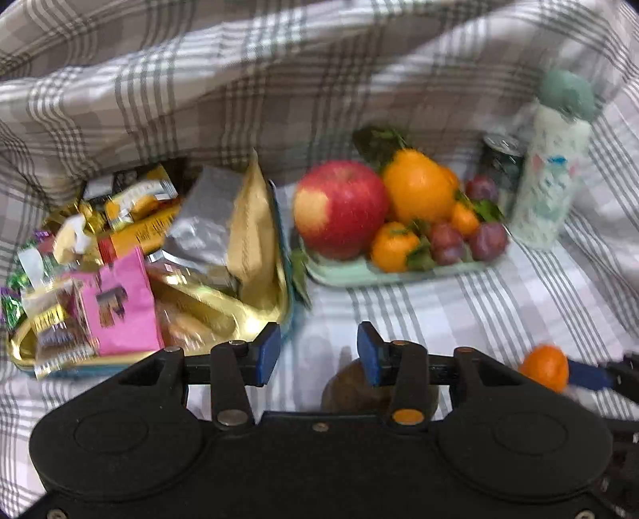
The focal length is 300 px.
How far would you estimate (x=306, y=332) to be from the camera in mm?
212

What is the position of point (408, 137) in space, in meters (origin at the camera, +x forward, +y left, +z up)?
(0.284, -0.091, 0.128)

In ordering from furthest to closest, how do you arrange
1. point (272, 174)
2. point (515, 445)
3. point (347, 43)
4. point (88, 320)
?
point (272, 174)
point (347, 43)
point (88, 320)
point (515, 445)

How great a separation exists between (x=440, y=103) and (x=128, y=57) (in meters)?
0.29

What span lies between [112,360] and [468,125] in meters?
0.40

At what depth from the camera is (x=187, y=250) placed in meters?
0.21

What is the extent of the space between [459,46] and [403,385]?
264 mm

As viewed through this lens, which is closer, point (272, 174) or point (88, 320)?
point (88, 320)

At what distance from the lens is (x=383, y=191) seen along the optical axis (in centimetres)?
22.7

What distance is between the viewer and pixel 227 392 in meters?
0.07

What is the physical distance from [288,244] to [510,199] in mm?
246

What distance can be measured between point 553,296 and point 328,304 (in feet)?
0.74

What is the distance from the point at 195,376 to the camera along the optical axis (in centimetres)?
9.2

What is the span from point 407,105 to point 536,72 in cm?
15.3

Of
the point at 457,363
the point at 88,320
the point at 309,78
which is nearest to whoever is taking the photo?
the point at 457,363

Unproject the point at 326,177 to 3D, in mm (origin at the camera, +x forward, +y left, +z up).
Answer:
(218, -3, 63)

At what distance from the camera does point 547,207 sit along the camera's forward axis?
0.771 feet

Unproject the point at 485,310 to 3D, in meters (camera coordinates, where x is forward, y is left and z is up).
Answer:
(0.225, -0.140, -0.043)

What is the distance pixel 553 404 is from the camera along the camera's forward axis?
0.171ft

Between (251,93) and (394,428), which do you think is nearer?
(394,428)

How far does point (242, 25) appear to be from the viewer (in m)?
0.18

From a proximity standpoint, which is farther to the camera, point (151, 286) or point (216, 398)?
point (151, 286)

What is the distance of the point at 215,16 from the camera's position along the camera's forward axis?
7.05 inches
